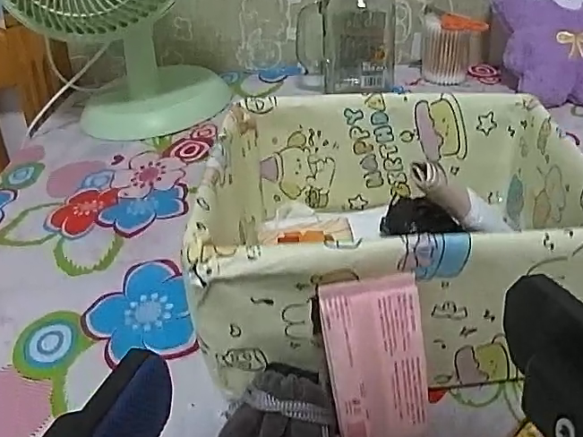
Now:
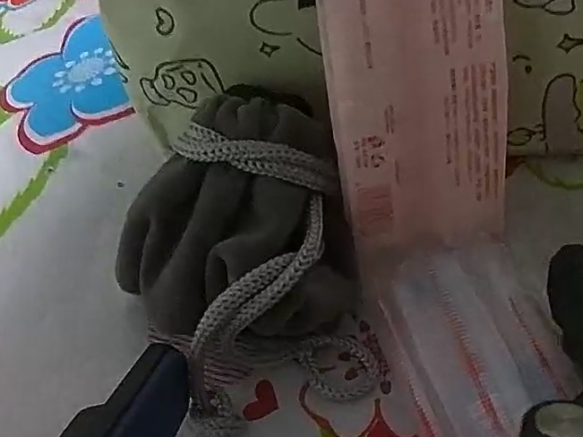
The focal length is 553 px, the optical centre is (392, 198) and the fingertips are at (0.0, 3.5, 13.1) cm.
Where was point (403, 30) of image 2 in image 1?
[368, 346]
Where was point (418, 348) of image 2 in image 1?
out of view
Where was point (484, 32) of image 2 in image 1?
[411, 342]
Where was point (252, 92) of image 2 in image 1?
[287, 369]
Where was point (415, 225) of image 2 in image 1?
out of view
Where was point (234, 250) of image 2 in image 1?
out of view
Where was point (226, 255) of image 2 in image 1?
out of view
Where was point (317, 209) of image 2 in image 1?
[325, 434]
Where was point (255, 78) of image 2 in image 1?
[286, 359]
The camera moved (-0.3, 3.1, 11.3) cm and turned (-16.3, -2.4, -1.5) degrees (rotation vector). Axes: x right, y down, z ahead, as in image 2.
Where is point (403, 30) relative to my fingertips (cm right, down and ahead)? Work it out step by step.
In image 1: (368, 346)
Lens distortion: small
With the camera's turn undone = (368, 346) rotated by (16.3, 2.4, 1.5) degrees = (390, 185)
Disparity in y = 185 − 30 = 155 px
Pixels from centre = 185 − 198 = -13 px
Depth = (focal length × move down − pixels from centre × move ahead) / disparity = (553 × 3.1 − (-13) × 11.3) / 155 = (1714.3 − (-146.9)) / 155 = 1861.2 / 155 = 12.0 cm
Right of the camera ≈ 0.2 cm
Down from the camera ≈ -3.8 cm
Offset = (right, down, depth) − fingertips = (0.2, -3.8, 12.0) − (0.0, 3.5, 13.1) = (0.2, -7.3, -1.1) cm
Between the fingers? no
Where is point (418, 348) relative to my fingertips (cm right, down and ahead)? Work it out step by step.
In image 1: out of view, so can't triangulate
Depth ≈ 11.6 cm
Right of the camera = (x − centre x) × depth / focal length = (418 − 392) × 11.6 / 553 = 0.5 cm
Down from the camera = (y − centre y) × depth / focal length = (348 − 198) × 11.6 / 553 = 3.1 cm
Offset = (right, down, depth) − fingertips = (0.5, 3.1, 11.6) − (0.0, 3.5, 13.1) = (0.5, -0.4, -1.5) cm
Between the fingers? yes
